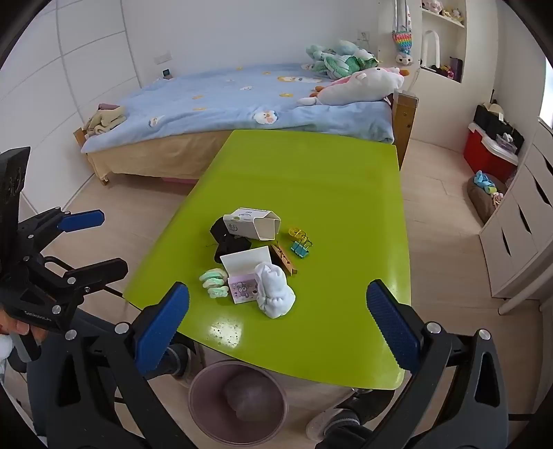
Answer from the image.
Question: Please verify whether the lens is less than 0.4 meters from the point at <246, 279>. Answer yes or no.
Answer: yes

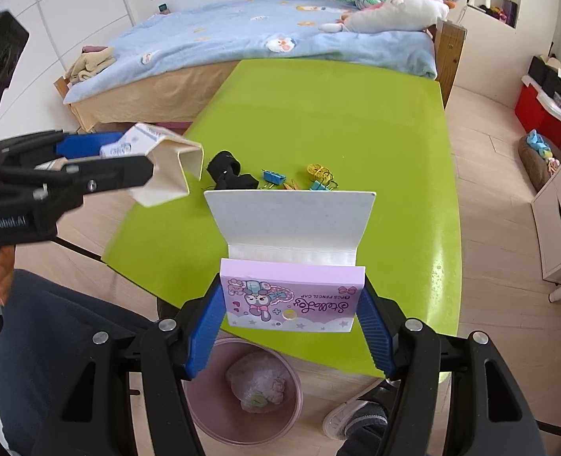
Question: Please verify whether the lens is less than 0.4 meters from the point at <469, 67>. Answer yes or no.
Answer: no

